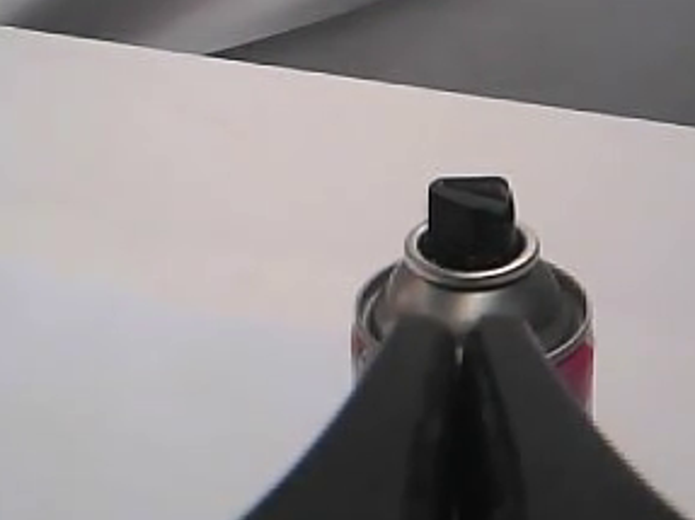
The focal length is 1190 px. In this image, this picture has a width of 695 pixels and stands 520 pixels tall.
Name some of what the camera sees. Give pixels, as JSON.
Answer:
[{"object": "spray can", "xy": [483, 279]}]

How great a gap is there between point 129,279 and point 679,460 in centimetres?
25.9

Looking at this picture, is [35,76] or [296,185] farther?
[35,76]

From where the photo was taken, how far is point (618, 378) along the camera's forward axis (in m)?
0.475

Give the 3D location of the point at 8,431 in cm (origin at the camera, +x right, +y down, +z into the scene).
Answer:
(-12.4, 6.2, 46.4)

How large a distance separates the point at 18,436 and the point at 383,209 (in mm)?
218

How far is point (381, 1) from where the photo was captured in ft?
3.337

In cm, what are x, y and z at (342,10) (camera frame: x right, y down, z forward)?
(-0.5, -21.7, 102.9)

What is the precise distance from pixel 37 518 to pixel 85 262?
0.564ft

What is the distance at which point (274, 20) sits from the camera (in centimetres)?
106.0

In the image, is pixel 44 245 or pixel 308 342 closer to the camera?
pixel 308 342

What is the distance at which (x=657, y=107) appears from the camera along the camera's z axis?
3.221 ft

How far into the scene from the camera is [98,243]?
58.7 cm

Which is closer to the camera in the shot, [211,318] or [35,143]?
[211,318]

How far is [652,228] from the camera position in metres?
0.576

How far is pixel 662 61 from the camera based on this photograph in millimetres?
957

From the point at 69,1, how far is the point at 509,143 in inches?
23.50

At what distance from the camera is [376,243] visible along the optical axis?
22.66 inches
